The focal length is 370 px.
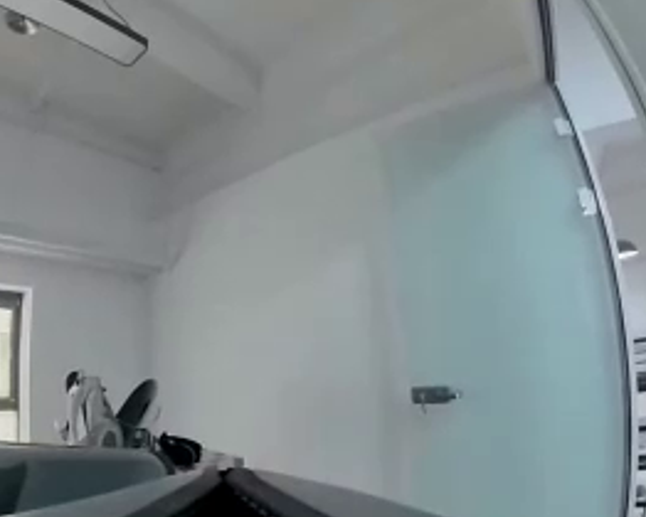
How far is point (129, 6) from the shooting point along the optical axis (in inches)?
79.44

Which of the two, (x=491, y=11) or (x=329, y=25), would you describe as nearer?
(x=491, y=11)

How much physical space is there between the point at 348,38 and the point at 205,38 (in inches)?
43.02

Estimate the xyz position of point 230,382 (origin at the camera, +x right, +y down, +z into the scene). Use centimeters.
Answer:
(-61.9, 86.3, 240.8)

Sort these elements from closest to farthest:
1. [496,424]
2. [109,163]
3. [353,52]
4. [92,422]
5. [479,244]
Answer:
1. [92,422]
2. [496,424]
3. [479,244]
4. [353,52]
5. [109,163]

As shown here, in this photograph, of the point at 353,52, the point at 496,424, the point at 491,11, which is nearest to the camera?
the point at 496,424

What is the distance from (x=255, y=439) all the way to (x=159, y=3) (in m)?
3.107

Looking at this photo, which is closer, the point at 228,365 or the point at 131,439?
the point at 131,439

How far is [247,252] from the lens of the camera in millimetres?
2612

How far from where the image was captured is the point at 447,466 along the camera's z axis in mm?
1617

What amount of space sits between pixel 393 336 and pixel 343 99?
1609mm

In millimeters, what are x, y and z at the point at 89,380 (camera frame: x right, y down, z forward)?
(-1115, 594, 1503)

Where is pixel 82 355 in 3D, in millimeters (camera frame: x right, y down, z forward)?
(-1969, 803, 2576)

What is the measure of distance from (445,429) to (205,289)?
194.0 cm

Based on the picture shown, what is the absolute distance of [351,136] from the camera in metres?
2.374

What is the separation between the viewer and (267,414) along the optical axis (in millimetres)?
2189

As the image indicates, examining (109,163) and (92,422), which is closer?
(92,422)

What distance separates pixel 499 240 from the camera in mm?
1777

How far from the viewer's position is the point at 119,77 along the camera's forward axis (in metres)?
2.598

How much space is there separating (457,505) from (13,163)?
143.43 inches

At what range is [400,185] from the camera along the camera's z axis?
2.107 meters

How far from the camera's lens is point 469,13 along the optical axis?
2175 millimetres

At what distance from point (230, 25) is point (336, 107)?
1090mm
